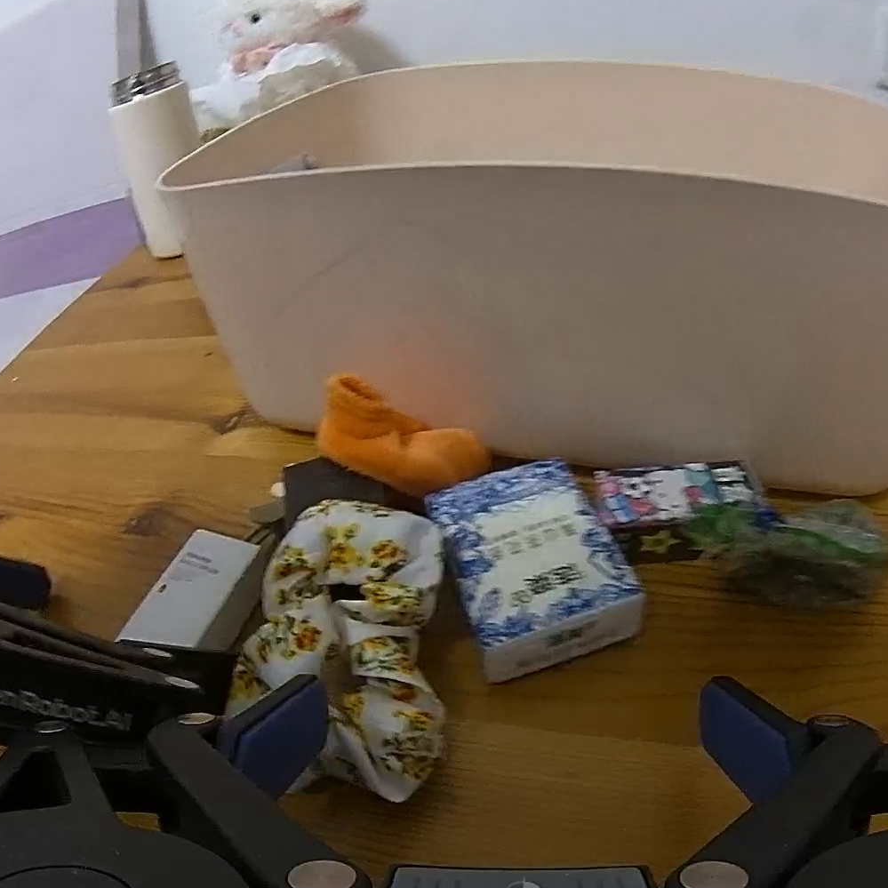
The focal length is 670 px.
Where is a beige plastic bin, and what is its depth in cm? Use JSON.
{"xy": [578, 261], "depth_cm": 16.6}
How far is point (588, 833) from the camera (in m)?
0.156
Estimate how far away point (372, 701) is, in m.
0.160
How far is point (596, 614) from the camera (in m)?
0.178
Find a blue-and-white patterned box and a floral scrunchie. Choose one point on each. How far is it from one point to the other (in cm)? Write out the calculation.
Blue-and-white patterned box: at (548, 587), depth ≈ 18.2 cm
Floral scrunchie: at (356, 643), depth ≈ 16.6 cm
Difference in the image plane ≈ 5.2 cm
Depth difference = 18.2 - 16.6 = 1.6 cm
Straight-line distance = √(difference in the image plane² + depth difference²) = √(5.2² + 1.6²) = 5.4 cm
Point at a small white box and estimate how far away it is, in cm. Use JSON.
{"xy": [203, 598], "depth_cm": 19.4}
